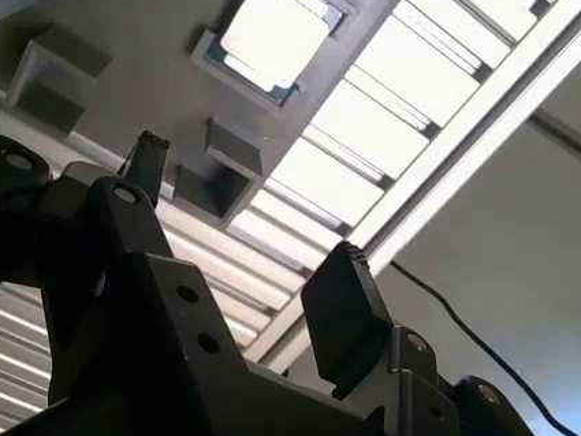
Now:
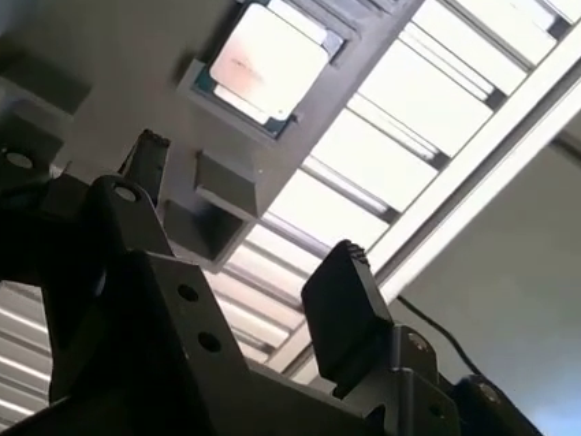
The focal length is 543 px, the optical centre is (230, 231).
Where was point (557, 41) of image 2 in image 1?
[537, 19]
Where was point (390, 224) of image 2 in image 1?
[384, 191]
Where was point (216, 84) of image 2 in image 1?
[226, 53]
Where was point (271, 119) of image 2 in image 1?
[276, 87]
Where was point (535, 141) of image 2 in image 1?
[518, 112]
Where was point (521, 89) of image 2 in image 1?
[505, 63]
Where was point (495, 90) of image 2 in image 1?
[482, 65]
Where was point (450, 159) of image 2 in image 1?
[440, 129]
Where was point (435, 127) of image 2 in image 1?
[426, 98]
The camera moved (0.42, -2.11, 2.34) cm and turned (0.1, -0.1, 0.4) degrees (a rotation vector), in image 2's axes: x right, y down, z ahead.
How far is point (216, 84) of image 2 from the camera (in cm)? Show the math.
Match in image 1: (226, 53)
Lens distortion: small
Without the rotation = (226, 53) rotated by (-0.1, 0.1, -0.4) degrees = (226, 54)
Shift in y = 54 - 84 = -30 px
Pixels from centre = 54 - 231 = -177 px
Depth = (focal length * move down - pixels from centre * move ahead) / shift = (543 * (-2.11) - (-177) * 2.34) / (-30) = (-1145.73 - (-414.18)) / (-30) = -731.55 / (-30) = 24.4 cm
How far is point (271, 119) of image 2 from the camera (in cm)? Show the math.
Match in image 1: (276, 87)
Lens distortion: small
Without the rotation = (276, 87) rotated by (-0.1, 0.1, -0.4) degrees = (276, 88)
Shift in y = 88 - 119 = -31 px
Pixels from centre = 88 - 231 = -143 px
Depth = (focal length * move down - pixels from centre * move ahead) / shift = (543 * (-2.11) - (-143) * 2.34) / (-31) = (-1145.73 - (-334.62)) / (-31) = -811.11 / (-31) = 26.2 cm
